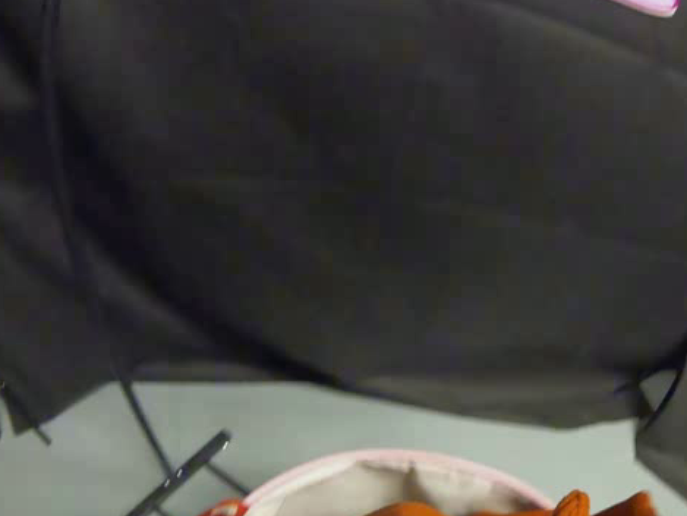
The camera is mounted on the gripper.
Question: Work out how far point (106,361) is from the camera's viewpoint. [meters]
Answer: Roughly 0.938 meters.

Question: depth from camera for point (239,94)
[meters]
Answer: The camera is 0.595 meters from point (239,94).

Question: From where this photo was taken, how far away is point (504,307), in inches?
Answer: I'd estimate 32.0 inches.

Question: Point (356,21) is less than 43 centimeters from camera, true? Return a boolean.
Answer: false

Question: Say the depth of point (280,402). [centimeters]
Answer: Looks like 100.9 centimeters.

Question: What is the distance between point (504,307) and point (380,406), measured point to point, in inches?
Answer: About 16.5 inches, straight-line.

